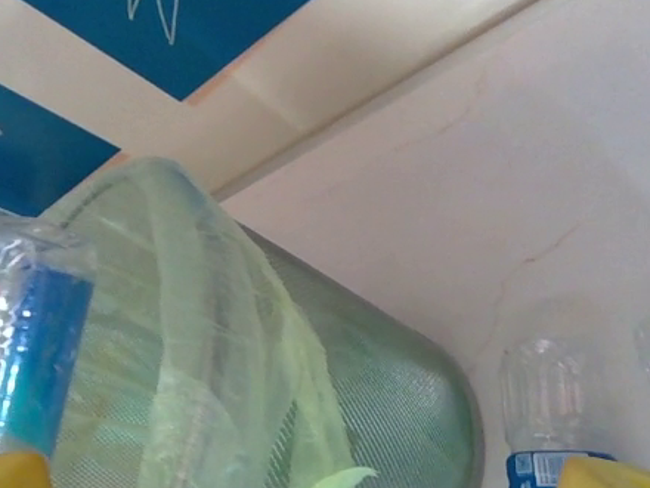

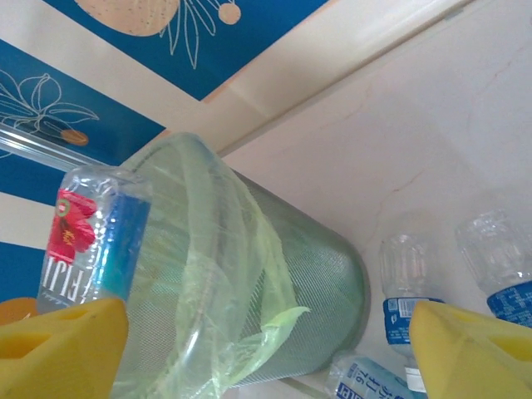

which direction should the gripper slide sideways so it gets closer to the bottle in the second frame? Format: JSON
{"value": "left"}

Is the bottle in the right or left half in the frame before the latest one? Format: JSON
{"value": "left"}

